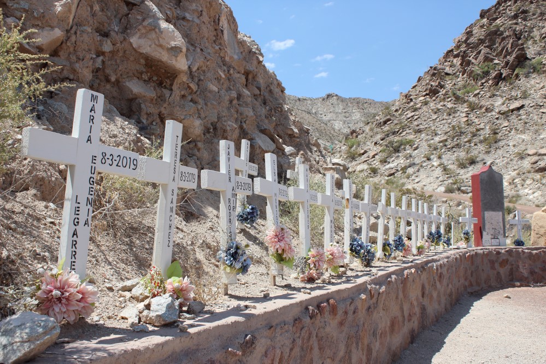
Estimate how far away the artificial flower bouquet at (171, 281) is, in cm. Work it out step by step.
Opposite edges: (144, 287), (194, 287)
True size ≈ 31.7 cm
Size in pixels = 194 - 144 = 50 px
Focal length ≈ 430 px
Distance from the camera = focal length · true size / size in pixels = 430 · 31.7 / 50 = 272.6 cm
